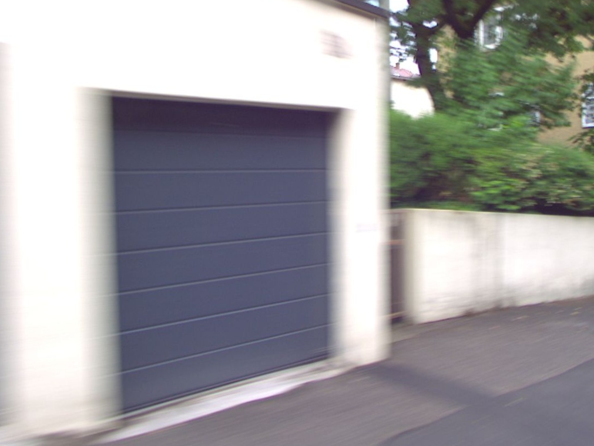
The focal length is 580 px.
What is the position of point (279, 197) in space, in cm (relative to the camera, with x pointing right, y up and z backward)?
(-15, 21, -508)

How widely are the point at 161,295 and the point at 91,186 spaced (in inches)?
36.8

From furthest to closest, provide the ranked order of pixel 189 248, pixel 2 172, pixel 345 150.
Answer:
pixel 345 150, pixel 189 248, pixel 2 172

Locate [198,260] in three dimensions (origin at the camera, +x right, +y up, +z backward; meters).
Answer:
(-0.77, -0.28, -4.58)

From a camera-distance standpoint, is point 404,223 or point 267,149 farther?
point 404,223

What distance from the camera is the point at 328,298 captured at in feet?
18.0

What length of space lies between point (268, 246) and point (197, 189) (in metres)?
0.84

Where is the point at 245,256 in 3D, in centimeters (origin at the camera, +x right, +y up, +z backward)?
(-43, -26, -485)

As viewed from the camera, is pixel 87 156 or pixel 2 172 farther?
pixel 87 156

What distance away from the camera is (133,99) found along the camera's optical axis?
417 cm

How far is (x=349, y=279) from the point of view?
17.8 feet

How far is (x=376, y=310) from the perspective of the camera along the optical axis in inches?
288

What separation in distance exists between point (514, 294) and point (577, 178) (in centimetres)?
226

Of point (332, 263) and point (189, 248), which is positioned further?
point (332, 263)

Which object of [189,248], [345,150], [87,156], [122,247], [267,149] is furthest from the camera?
[345,150]

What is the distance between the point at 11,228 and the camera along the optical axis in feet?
11.4

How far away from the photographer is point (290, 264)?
204 inches

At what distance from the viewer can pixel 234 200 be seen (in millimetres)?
4783

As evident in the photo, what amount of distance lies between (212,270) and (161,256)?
0.47 metres

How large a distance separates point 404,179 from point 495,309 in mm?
2296

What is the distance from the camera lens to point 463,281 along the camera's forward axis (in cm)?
776

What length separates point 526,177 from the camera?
8.71 metres

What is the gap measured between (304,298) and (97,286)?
1.91m
